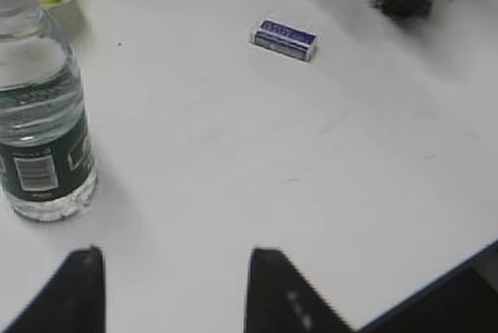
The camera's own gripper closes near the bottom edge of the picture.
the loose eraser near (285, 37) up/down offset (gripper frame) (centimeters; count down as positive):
5.3
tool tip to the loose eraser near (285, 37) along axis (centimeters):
39.7
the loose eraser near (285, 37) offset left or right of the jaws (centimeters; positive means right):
9.0
